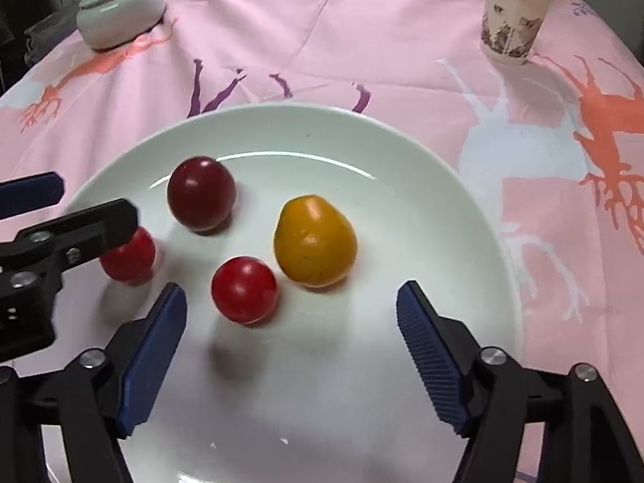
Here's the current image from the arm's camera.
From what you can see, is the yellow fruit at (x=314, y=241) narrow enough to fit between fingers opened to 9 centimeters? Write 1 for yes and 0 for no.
1

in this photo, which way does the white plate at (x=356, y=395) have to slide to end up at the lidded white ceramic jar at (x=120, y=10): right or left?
left

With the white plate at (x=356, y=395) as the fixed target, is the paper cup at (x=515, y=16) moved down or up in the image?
down

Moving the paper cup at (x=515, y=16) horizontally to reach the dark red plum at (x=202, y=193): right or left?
left

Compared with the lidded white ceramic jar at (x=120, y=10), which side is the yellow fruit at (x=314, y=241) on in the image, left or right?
right

